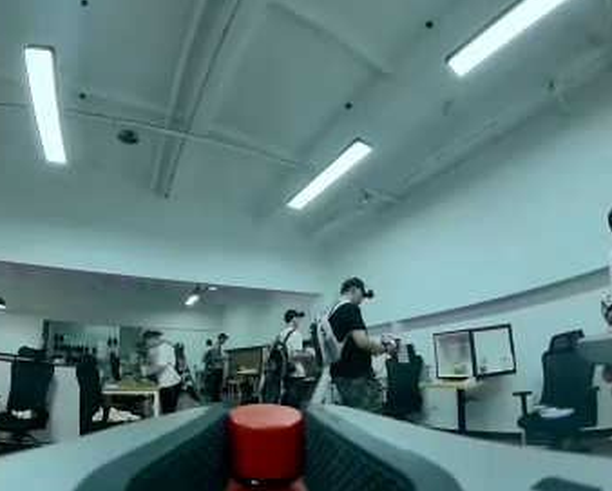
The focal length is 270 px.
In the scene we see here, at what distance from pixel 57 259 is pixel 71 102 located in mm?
1850

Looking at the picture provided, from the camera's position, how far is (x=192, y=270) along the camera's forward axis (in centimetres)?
351.4

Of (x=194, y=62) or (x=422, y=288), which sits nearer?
(x=194, y=62)

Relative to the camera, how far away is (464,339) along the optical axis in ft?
8.05

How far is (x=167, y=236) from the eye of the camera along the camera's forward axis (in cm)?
345.5

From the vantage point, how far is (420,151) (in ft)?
10.64

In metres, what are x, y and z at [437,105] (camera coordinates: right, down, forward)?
(1.374, -1.446, 2.635)

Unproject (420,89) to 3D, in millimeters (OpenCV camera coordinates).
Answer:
(1135, -1511, 2460)

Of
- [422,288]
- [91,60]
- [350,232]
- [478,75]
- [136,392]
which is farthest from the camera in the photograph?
[350,232]

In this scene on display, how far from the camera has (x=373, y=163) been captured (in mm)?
3435

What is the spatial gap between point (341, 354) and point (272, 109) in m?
2.44

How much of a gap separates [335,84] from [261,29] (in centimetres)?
86.6

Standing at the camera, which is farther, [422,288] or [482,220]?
[422,288]

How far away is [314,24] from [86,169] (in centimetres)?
334.0

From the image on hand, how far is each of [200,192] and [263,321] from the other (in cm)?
353.4

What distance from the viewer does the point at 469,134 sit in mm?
2688

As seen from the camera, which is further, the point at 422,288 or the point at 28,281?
the point at 28,281

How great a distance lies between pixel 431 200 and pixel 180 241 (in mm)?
3393

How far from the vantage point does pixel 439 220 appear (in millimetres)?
3330

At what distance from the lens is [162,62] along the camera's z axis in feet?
6.76

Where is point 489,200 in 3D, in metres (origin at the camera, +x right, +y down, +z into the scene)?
(2.043, -0.529, 2.829)

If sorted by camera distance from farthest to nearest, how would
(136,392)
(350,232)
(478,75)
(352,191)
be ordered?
(350,232)
(352,191)
(136,392)
(478,75)

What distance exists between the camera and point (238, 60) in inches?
81.82
